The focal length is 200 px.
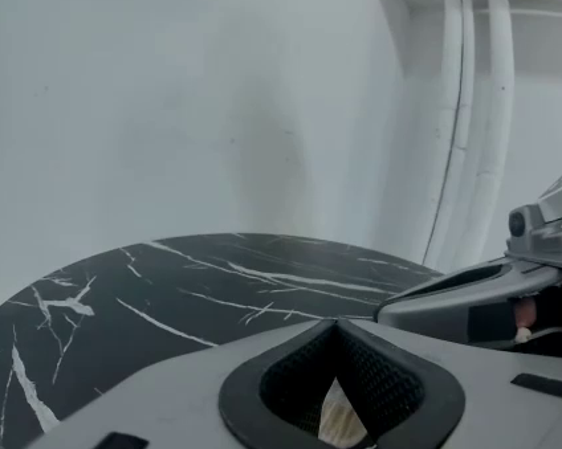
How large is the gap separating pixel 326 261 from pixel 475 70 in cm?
86.0

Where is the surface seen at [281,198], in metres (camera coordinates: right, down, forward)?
(0.001, -0.076, 0.575)

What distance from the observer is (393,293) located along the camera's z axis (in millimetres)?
292

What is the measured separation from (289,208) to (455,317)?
21.40 inches

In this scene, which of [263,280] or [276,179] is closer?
[263,280]

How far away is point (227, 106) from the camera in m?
0.424

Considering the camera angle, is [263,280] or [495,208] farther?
[495,208]

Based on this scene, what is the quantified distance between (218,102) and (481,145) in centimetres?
79.7

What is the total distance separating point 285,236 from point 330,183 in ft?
0.897

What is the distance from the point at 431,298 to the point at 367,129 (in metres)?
0.801

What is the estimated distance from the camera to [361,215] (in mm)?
832

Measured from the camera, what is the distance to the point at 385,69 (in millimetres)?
671

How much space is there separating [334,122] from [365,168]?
0.259m

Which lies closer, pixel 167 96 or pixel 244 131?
pixel 167 96

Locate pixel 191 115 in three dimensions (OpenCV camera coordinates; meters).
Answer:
(-0.195, -0.225, 0.391)

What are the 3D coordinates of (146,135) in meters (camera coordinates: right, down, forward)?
(-0.270, -0.170, 0.356)

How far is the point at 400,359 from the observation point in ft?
0.188

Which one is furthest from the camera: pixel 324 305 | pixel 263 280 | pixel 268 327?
pixel 263 280

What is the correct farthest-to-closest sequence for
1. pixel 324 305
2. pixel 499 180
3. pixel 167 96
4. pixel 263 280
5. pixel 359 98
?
pixel 359 98
pixel 499 180
pixel 167 96
pixel 263 280
pixel 324 305

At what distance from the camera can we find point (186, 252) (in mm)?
376

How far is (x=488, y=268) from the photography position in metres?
0.093

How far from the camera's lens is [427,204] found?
57.8 centimetres

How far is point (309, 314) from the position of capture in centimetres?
24.1
